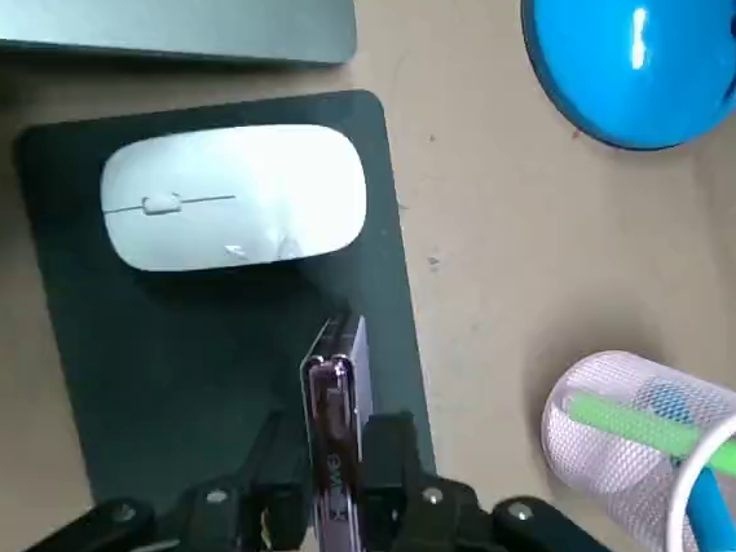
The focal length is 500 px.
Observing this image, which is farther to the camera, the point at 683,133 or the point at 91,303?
the point at 683,133

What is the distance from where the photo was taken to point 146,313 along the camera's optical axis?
0.229m

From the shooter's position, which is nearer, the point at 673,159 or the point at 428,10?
the point at 428,10

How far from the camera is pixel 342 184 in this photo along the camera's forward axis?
220mm

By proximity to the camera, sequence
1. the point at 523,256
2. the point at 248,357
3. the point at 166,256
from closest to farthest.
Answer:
the point at 166,256, the point at 248,357, the point at 523,256

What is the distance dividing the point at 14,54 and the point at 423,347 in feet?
0.736

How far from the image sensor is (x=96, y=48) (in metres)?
0.167

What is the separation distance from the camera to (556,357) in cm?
26.9

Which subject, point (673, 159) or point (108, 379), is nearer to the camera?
point (108, 379)

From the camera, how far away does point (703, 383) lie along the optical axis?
0.715ft

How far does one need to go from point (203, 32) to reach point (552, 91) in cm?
16.9

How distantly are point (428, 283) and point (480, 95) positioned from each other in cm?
9.8

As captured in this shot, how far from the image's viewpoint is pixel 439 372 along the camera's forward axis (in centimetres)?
25.7

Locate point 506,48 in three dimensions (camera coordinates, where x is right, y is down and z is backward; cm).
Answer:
(7.0, -11.4, -25.1)

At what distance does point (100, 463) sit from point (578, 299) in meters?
0.252

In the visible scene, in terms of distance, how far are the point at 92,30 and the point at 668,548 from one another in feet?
0.876

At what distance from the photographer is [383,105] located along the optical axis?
24.2 cm

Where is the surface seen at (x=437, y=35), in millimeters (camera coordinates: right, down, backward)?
(34, -117, -244)

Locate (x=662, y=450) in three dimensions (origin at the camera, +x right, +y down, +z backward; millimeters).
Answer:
(116, 69, -193)

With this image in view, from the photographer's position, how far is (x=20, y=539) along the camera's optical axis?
22.7cm

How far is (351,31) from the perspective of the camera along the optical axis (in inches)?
8.33

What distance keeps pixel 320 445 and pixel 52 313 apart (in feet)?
0.532

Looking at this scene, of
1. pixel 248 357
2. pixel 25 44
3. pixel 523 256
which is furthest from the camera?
pixel 523 256
